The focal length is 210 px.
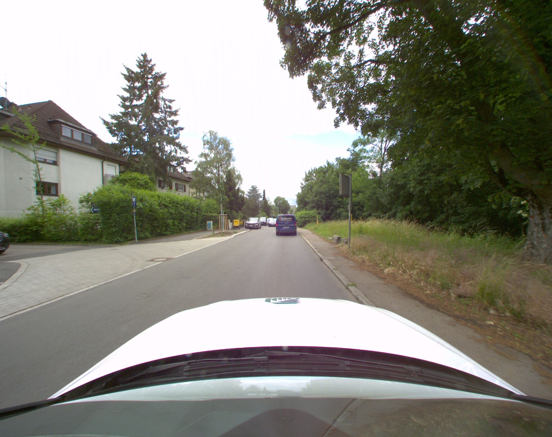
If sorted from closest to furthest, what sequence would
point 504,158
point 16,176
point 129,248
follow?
1. point 504,158
2. point 129,248
3. point 16,176

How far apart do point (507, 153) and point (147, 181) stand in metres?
23.6

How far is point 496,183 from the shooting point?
6.39 meters

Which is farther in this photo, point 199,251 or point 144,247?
point 144,247

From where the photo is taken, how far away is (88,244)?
13240 millimetres

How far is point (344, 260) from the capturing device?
277 inches

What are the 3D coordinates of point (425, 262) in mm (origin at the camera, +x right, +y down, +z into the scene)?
(3443, 990, 4832)

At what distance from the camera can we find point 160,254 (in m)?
9.46

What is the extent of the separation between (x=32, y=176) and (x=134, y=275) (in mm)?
20302

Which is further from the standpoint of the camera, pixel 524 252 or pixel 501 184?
pixel 501 184

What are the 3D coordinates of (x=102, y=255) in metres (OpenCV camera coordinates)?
(-7.12, 1.51, 8.82)

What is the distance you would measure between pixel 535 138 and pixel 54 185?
97.9ft

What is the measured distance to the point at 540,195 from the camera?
16.9ft

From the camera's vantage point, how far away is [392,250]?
6088mm

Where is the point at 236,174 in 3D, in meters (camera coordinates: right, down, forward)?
(-6.65, -7.32, 35.86)

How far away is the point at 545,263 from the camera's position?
515cm

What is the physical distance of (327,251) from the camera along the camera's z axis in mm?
8970

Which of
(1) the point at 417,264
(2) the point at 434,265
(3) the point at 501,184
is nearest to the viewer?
(2) the point at 434,265

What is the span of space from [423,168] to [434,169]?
255cm

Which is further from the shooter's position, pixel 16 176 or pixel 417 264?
pixel 16 176

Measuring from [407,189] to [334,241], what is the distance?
1062 centimetres

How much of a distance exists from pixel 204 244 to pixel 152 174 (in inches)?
724

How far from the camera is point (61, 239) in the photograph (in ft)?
44.6
